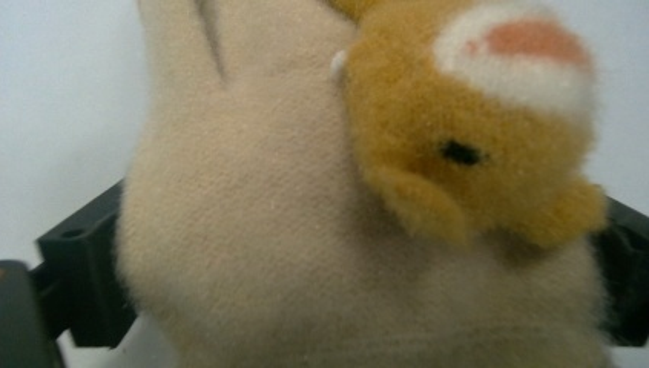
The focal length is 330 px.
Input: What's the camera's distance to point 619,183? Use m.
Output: Around 0.103 meters.
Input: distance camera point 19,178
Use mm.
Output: Around 102 millimeters.
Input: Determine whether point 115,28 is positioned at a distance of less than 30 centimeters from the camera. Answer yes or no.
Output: Yes.
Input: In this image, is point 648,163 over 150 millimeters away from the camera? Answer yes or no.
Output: No.
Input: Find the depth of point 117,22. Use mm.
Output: Around 116 millimeters.
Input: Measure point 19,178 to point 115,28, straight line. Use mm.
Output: Around 58 millimeters.
